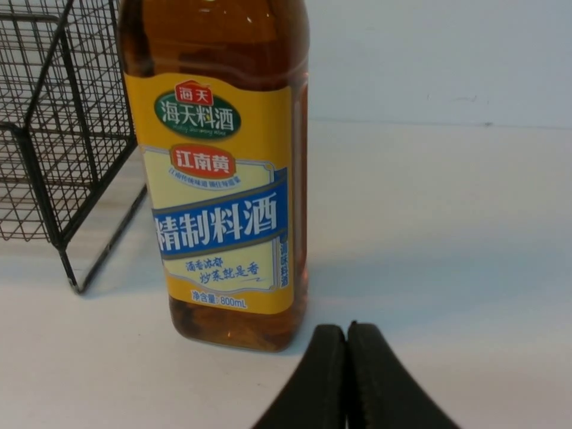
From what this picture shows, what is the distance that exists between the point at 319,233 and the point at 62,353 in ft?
0.64

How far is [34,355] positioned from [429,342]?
9.25 inches

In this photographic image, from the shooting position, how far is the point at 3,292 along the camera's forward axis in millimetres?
373

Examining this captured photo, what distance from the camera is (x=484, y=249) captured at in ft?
1.32

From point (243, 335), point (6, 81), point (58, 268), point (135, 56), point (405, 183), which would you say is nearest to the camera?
point (135, 56)

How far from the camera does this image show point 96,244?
0.41m

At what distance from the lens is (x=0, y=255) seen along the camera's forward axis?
40.4cm

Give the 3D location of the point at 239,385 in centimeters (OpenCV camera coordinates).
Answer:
(-2.6, 9.7, 30.6)

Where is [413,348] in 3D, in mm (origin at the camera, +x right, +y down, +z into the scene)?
(78, 83, 326)

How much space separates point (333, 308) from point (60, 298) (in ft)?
0.59

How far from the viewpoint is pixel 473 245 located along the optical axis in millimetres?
408

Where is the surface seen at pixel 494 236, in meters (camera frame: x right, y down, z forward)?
(0.166, 0.017, 0.418)

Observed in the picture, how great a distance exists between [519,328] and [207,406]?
0.655 feet

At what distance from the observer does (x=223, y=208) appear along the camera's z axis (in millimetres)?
265

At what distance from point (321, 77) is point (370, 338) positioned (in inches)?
19.64

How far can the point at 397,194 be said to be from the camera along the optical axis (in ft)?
1.54

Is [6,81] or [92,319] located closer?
[92,319]

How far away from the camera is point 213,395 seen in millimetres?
301

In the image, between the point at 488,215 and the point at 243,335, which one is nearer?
the point at 243,335

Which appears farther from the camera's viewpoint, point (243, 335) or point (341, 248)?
point (341, 248)

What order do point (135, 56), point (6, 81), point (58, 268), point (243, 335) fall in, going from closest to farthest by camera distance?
point (135, 56), point (243, 335), point (58, 268), point (6, 81)

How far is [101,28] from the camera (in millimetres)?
526

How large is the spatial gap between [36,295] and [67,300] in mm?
22
